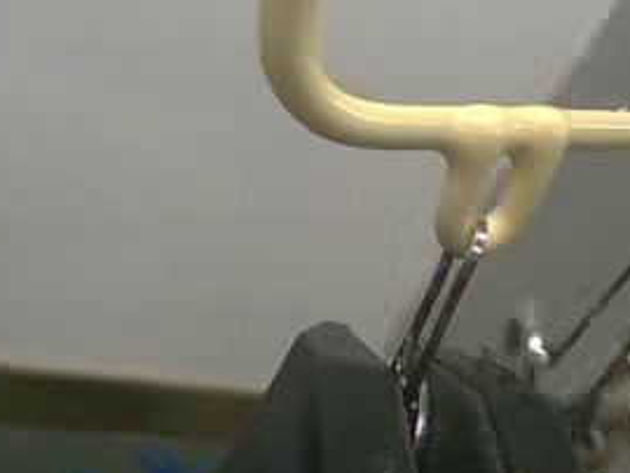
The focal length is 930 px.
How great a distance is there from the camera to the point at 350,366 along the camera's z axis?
0.080 metres

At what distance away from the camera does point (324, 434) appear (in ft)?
0.231

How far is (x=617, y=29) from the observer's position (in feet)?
3.076

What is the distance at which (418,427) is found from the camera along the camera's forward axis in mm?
84

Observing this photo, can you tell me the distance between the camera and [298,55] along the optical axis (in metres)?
0.091

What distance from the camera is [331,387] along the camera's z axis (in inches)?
3.00

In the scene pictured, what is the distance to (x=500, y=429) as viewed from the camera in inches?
3.03
